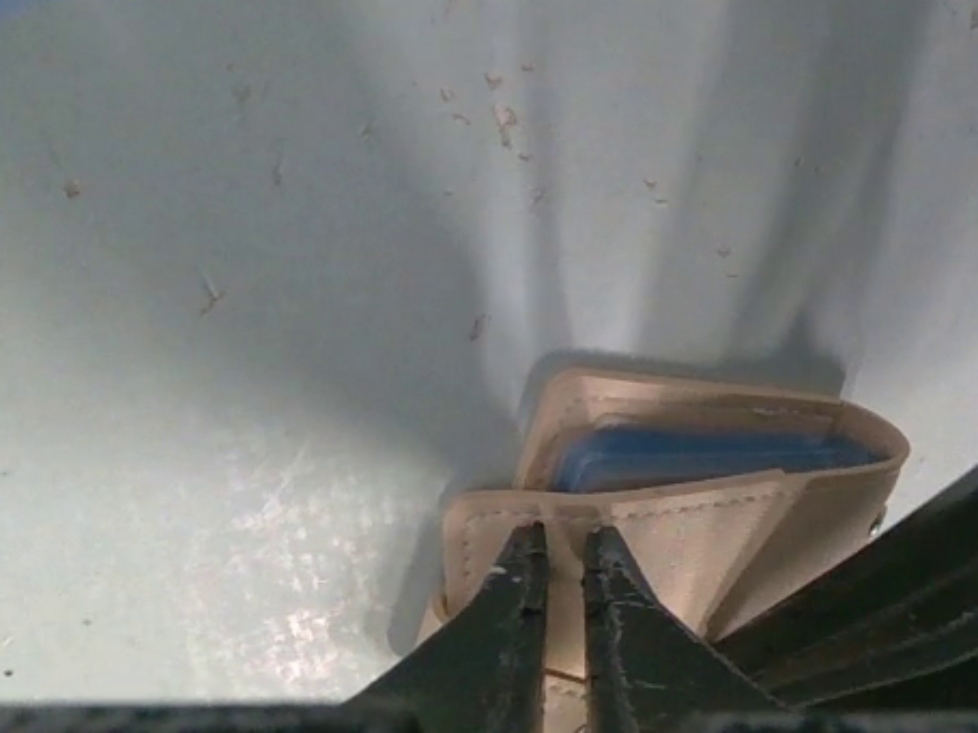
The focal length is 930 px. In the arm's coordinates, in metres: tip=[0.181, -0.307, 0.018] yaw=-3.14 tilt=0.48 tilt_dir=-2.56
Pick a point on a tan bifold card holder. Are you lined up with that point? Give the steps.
Tan bifold card holder: at (736, 538)
Spot straight below the gripper: (541, 506)
Offset right in the picture ≈ 0.031 m
Offset up in the picture ≈ -0.007 m
Picture right, in the arm's axes = (cos(yaw), sin(yaw)) = (cos(-3.14), sin(-3.14)) = (-1.000, -0.002)
Picture up, in the arm's axes = (-sin(yaw), cos(yaw)) = (0.002, -1.000)
Move = offset right × picture right + offset up × picture up = 0.031 × (-1.000, -0.002) + (-0.007) × (0.002, -1.000) = (-0.031, 0.007) m
Target = tip + move = (0.181, -0.307) + (-0.031, 0.007) = (0.150, -0.300) m
Distance to move = √((-0.031)² + 0.007²) = 0.032 m
Lined up (within 0.02 m)? 0.032 ≥ 0.02, so no
